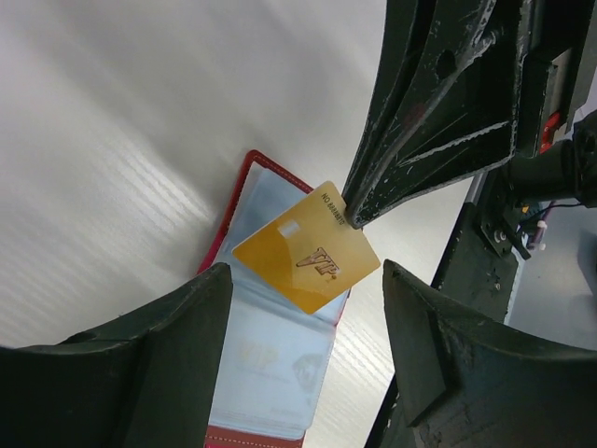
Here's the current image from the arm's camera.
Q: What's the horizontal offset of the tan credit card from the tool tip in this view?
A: Right by 0.2 centimeters
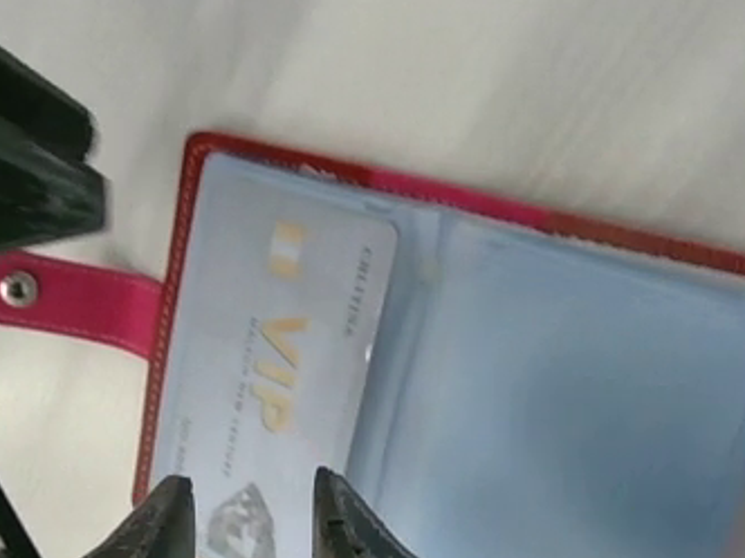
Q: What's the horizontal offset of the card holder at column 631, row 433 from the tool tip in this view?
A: Right by 6.1 centimeters
